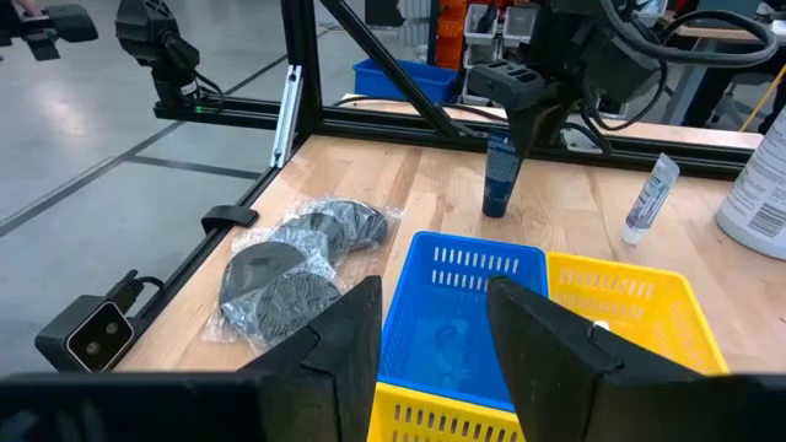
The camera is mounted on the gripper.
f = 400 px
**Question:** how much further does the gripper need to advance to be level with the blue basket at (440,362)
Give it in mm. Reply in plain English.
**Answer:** Along the gripper's pointing direction, the blue basket at (440,362) lies ahead of the fingertips by 162 millimeters.

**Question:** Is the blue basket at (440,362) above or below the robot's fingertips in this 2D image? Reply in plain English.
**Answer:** In the 2D image, the blue basket at (440,362) is below the robot's fingertips.

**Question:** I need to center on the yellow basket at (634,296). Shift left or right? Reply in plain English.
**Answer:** To line up with the yellow basket at (634,296), the gripper must shift right.

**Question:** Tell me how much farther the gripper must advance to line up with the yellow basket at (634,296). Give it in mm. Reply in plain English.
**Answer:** Counting only the direction the gripper points, the yellow basket at (634,296) is ahead of the jaw tips by 197 millimeters.

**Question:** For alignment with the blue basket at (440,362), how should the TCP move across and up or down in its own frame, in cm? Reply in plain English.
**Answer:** To line the gripper up with the blue basket at (440,362) in its own frame, it should move 2.5 centimeters right and 16.1 centimeters down.

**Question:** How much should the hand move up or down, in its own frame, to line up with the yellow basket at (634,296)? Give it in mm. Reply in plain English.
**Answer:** For the arm to point straight at the yellow basket at (634,296), its up/down shift in the gripper's frame is 121 millimeters down.

